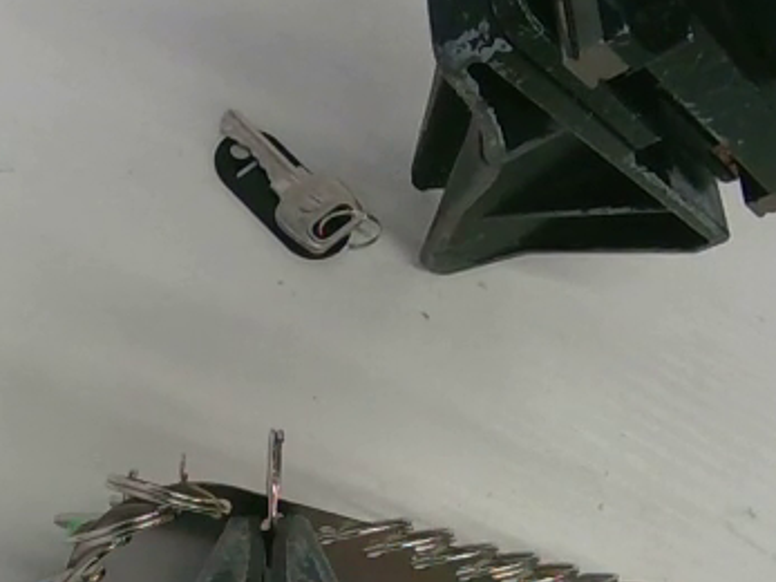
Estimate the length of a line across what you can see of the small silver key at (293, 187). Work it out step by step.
True size ~ 5.5 cm
Edges: (224, 118), (354, 248)
Size in the image = sqrt((354 - 224)**2 + (248 - 118)**2) = 184 px
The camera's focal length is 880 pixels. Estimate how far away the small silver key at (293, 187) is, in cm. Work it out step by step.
Depth = focal length * true size / size in the image = 880 * 5.5 / 184 = 26.3 cm
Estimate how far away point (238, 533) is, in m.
0.13
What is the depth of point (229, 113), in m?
0.26
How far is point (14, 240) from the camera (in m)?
0.24
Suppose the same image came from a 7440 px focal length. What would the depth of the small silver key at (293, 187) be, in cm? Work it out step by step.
Depth = focal length * true size / size in the image = 7440 * 5.5 / 184 = 222.4 cm
